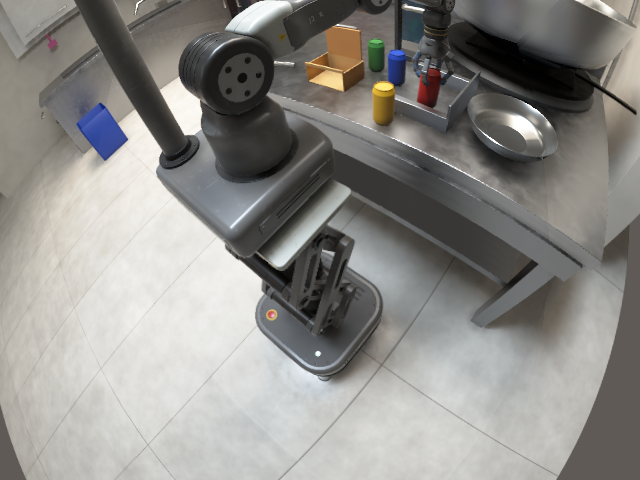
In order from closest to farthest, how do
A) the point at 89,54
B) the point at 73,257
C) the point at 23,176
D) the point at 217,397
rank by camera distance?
the point at 217,397, the point at 73,257, the point at 89,54, the point at 23,176

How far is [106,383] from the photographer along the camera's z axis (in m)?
1.30

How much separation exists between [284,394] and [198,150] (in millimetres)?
1151

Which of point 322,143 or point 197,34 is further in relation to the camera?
point 197,34

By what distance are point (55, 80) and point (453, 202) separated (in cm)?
461.2

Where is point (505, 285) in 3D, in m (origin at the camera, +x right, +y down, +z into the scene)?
(0.735, 0.180, 0.982)

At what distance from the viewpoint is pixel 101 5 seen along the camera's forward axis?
8.57 inches

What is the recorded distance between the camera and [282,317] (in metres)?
1.17

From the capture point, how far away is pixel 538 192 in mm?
584

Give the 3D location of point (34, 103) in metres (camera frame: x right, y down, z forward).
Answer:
(-4.316, -2.063, 2.512)

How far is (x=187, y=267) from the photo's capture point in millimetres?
1639

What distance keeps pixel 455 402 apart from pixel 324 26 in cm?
142.9

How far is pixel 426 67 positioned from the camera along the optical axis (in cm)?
60.6

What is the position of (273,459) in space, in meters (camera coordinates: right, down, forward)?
(-0.214, 1.010, 1.062)

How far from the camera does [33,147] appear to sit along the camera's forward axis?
283.6 cm

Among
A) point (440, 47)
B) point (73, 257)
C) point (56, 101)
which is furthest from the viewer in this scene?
point (56, 101)

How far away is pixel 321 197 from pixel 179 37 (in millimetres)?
3878

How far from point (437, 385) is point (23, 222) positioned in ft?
14.94

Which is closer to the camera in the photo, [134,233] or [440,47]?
[440,47]

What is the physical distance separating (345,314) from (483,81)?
102.2cm

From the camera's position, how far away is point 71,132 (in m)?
2.38

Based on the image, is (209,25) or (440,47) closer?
(440,47)

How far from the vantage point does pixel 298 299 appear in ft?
1.99
